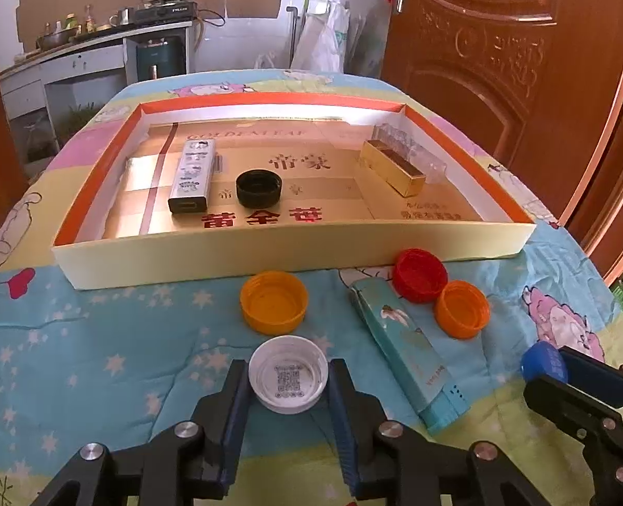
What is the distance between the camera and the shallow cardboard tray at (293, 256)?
The shallow cardboard tray at (293, 256) is at a depth of 158 mm.
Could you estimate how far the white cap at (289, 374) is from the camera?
From the viewpoint of this photo, the white cap at (289, 374) is 120 mm away.
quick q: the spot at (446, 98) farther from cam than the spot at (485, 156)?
Yes
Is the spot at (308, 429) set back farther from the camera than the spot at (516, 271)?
No
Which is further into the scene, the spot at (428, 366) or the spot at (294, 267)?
Given the spot at (428, 366) and the spot at (294, 267), the farther one from the lens is the spot at (294, 267).
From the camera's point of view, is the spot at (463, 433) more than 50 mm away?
Yes
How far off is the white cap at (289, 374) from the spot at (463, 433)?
Going straight from the spot at (463, 433) to the white cap at (289, 374) covers 82 mm.
